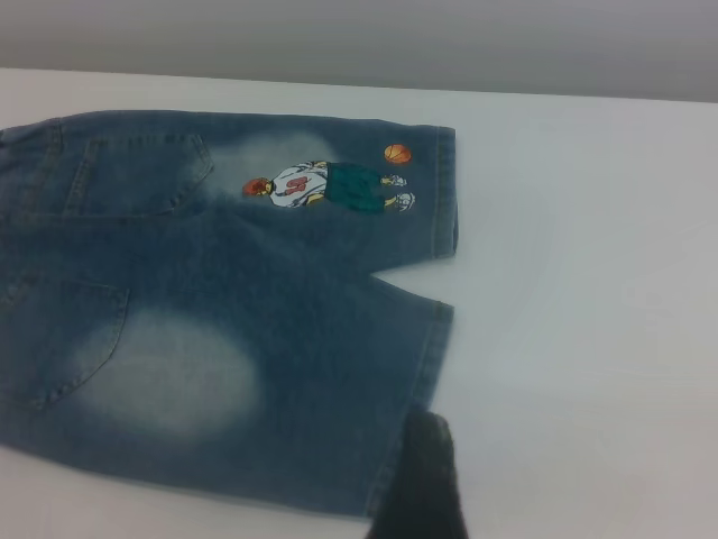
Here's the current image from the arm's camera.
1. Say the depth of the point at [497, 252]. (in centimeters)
It's about 58.1 centimeters away.
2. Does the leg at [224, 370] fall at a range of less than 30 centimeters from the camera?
nope
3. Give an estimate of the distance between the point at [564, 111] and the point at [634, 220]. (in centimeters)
Best guess: 16.3 centimeters.
